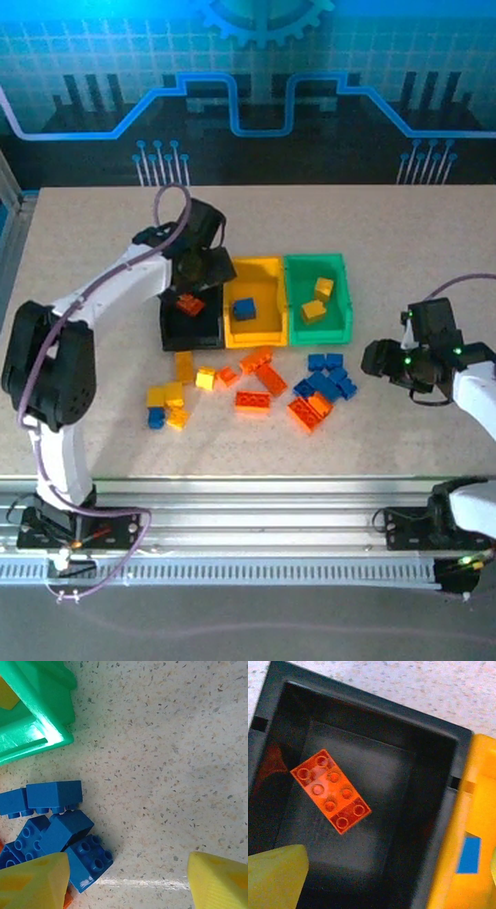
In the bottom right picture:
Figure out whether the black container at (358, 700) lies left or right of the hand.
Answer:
Confirmed: left.
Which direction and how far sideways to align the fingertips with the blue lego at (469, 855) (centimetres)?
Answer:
I'd say 6.1 centimetres right.
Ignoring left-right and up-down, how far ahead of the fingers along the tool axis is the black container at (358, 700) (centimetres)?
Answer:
Something like 5.4 centimetres.
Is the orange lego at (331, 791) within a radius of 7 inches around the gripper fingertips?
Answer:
yes
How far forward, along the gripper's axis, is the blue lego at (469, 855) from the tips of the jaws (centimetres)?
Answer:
Something like 6.4 centimetres.
